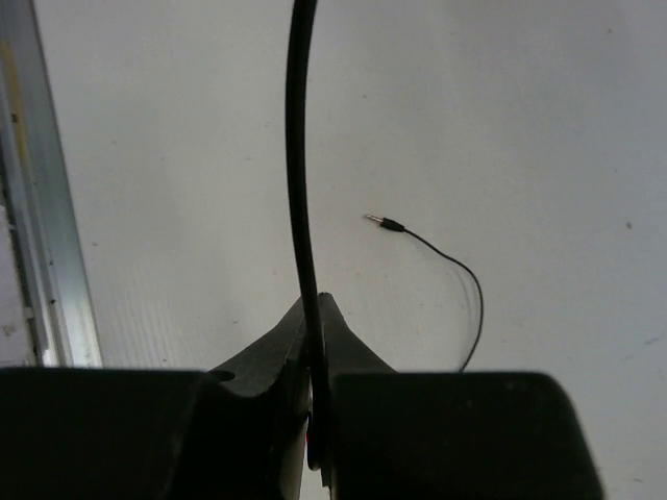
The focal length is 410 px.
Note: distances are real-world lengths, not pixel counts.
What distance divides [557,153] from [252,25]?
0.996 ft

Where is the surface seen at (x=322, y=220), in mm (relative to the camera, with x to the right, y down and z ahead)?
(-9, -29, 336)

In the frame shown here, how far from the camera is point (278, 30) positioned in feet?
1.148

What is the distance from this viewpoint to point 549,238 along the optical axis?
37.5cm

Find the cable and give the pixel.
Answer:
[299,156]

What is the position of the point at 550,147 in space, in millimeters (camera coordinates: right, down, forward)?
(208, -105, 389)

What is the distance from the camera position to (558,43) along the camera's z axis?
1.336 feet

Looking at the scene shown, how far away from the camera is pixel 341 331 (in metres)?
0.103

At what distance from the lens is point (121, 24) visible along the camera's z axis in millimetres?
324

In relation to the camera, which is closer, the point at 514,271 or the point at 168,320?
the point at 168,320

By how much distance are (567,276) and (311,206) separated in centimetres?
24.5

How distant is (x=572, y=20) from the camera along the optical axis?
41.4cm

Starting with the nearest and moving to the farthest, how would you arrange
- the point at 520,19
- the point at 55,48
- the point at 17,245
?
1. the point at 17,245
2. the point at 55,48
3. the point at 520,19

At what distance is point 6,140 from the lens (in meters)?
0.297

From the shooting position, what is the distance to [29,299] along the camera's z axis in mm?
287

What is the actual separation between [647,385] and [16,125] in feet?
1.891

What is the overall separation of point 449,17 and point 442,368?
1.069 ft

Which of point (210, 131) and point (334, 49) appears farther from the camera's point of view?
point (334, 49)
